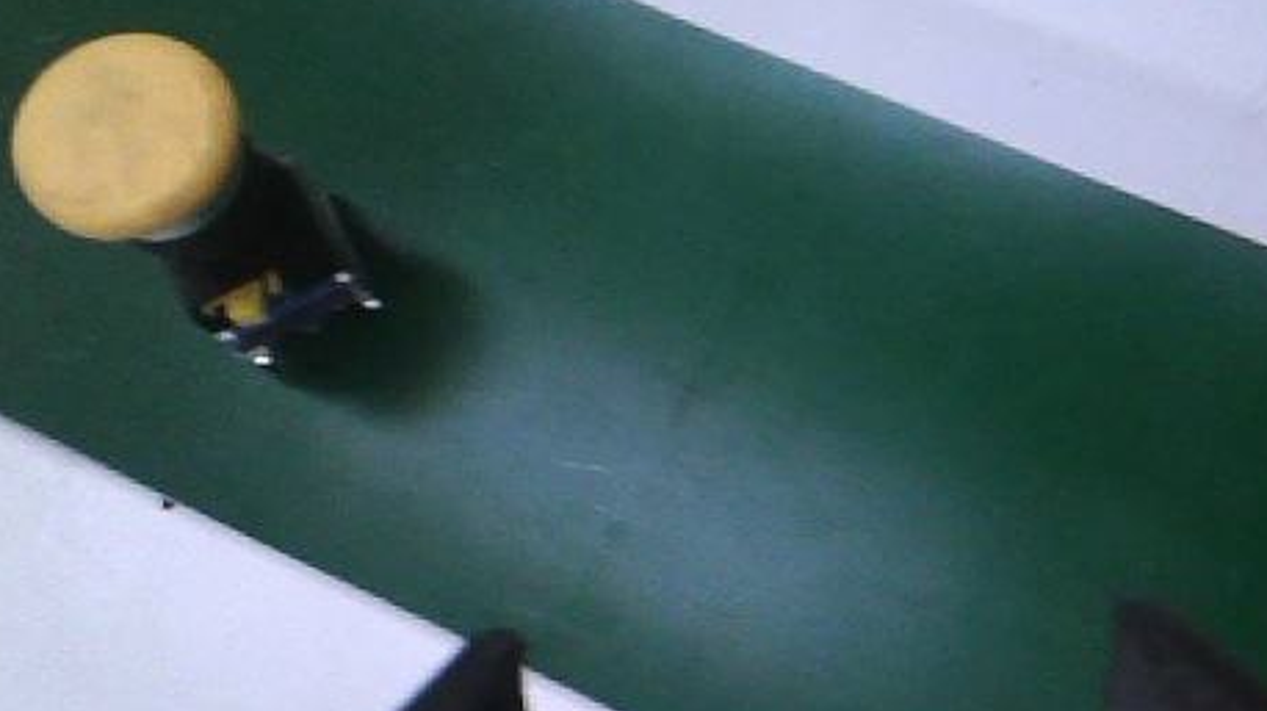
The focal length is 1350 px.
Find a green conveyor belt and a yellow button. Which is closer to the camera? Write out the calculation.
Green conveyor belt: pixel (770, 391), depth ≈ 29.3 cm
Yellow button: pixel (125, 136), depth ≈ 22.9 cm
Comparison: 22.9 < 29.3
Closer: yellow button
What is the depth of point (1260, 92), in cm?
38.5
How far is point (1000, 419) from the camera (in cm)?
29.0
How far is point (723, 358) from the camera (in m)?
0.296
